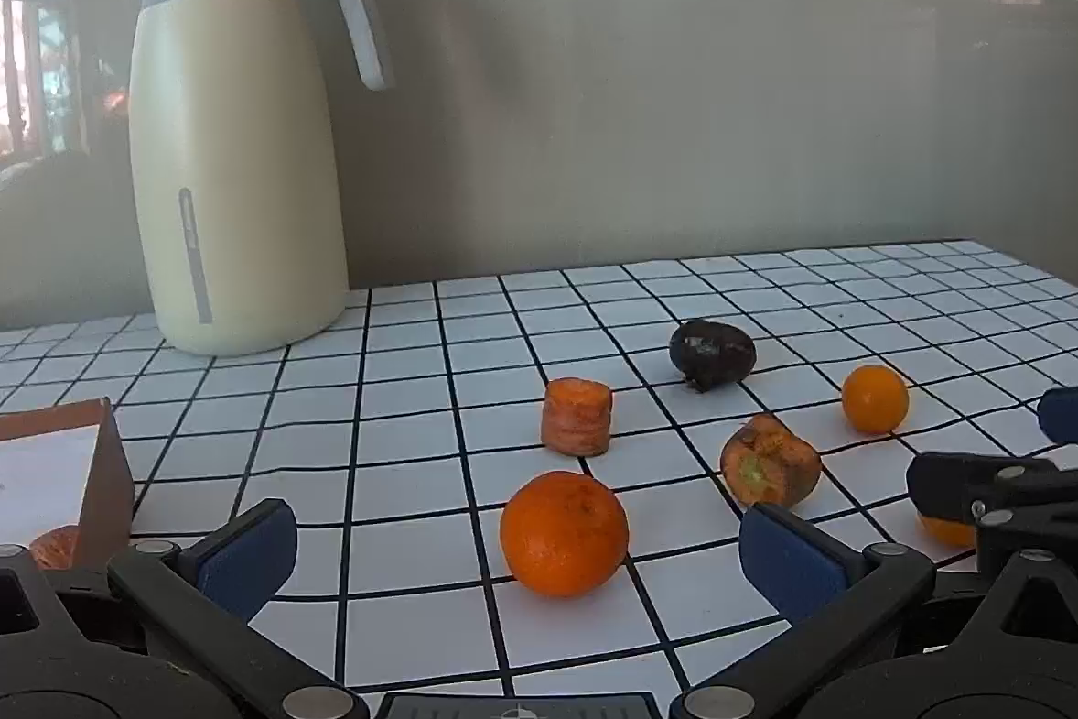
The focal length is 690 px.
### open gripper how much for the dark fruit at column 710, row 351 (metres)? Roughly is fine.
The physical width of the dark fruit at column 710, row 351 comes out to 0.04 metres.

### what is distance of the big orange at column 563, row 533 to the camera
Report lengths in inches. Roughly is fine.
Looking through the camera, the big orange at column 563, row 533 is about 8 inches away.

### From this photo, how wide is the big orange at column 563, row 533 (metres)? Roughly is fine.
The physical width of the big orange at column 563, row 533 comes out to 0.04 metres.

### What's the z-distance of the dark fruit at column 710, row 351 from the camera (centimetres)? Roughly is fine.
From the viewpoint of this photo, the dark fruit at column 710, row 351 is 32 centimetres away.

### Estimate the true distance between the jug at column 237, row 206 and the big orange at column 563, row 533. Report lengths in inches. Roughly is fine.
Measured point to point, the jug at column 237, row 206 and the big orange at column 563, row 533 are 11 inches apart.

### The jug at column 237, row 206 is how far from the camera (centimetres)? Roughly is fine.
The estimated depth of the jug at column 237, row 206 from the camera is 36 centimetres.

